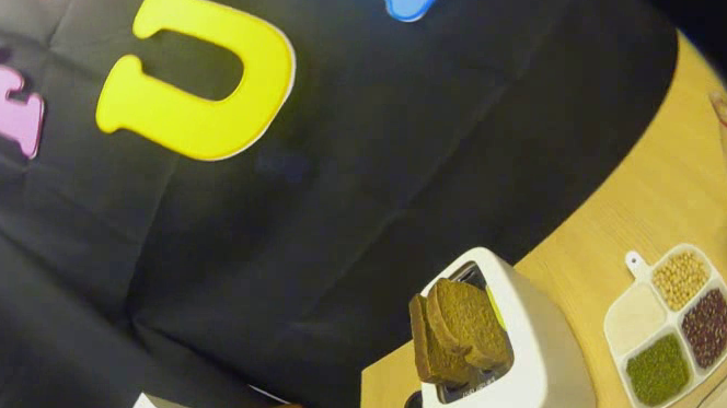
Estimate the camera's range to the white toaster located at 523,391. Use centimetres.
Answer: 21.0 cm
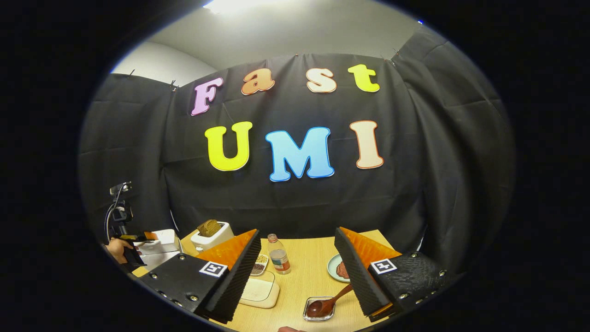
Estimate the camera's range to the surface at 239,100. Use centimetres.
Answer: 81.0 cm
